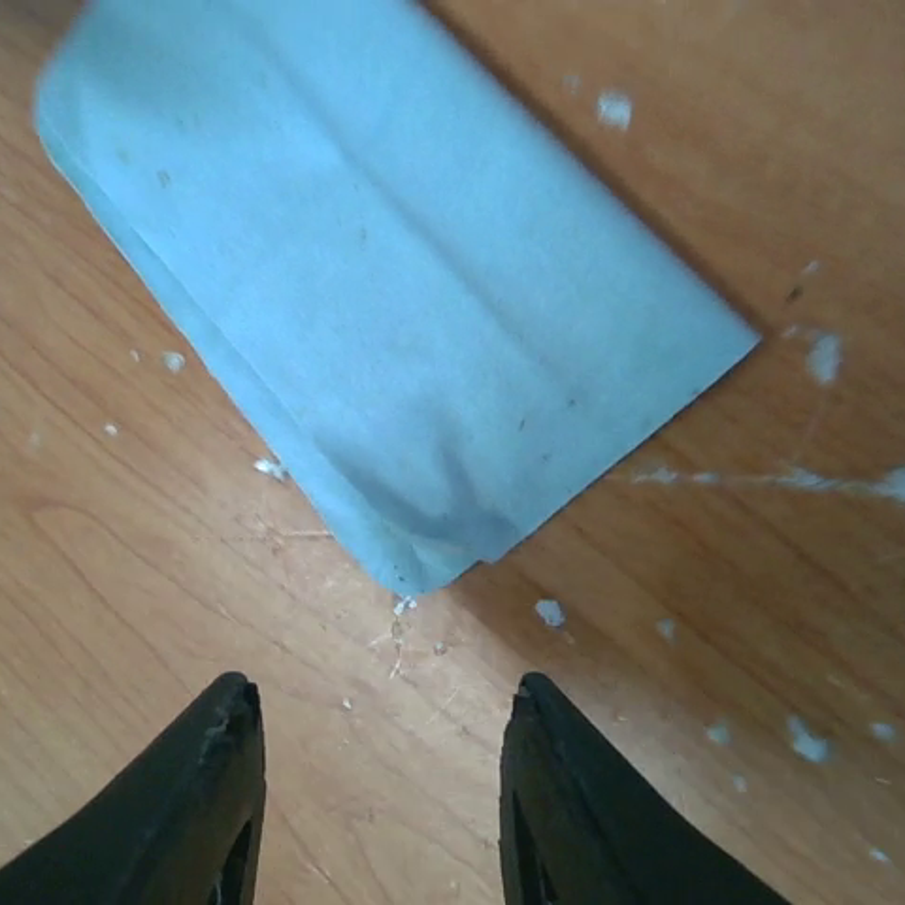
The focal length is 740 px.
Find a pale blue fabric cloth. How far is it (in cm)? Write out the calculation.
Position in the image: (440, 319)
Edges: (203, 357), (513, 102)
Size in the image = sqrt((513 - 203)^2 + (357 - 102)^2) = 401 px
True size: about 7.1 cm
Distance from the camera = focal length * true size / size in the image = 740 * 7.1 / 401 = 13.1 cm
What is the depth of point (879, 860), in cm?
10.5
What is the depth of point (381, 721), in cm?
13.4
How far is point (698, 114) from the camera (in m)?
0.108
